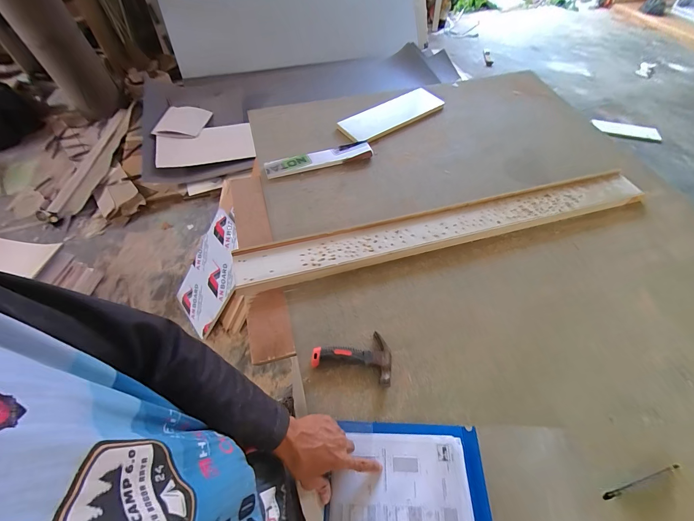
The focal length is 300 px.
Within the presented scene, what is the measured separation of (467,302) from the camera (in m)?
0.672

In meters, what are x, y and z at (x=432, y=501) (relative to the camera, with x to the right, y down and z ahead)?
(0.136, 0.386, 0.482)

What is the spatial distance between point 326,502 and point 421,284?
1.468 ft

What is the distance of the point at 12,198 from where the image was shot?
5.910 feet

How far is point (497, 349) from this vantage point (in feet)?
2.031

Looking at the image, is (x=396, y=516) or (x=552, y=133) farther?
(x=552, y=133)

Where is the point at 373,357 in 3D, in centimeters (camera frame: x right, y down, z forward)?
(5.1, 19.0, 59.2)

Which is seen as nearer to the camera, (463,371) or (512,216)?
(463,371)

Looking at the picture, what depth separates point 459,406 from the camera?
1.841 feet

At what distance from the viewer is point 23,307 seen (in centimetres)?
26.3

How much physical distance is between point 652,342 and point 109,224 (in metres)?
2.363

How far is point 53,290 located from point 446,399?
59.7 centimetres

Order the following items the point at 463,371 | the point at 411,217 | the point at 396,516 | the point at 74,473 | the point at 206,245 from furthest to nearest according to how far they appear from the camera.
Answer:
1. the point at 206,245
2. the point at 411,217
3. the point at 463,371
4. the point at 396,516
5. the point at 74,473

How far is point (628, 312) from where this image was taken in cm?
66.6

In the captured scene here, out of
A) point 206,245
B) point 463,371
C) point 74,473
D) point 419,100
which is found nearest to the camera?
point 74,473

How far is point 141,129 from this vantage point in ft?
7.068

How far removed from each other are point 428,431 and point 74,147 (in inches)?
110.33

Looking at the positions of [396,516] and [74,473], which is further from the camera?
[396,516]

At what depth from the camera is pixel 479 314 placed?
2.164 feet

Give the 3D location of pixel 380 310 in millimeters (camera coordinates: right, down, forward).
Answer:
(74, 110, 664)

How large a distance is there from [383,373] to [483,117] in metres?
0.976

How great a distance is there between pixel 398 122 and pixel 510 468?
101.7 centimetres

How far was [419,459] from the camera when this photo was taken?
1.682ft
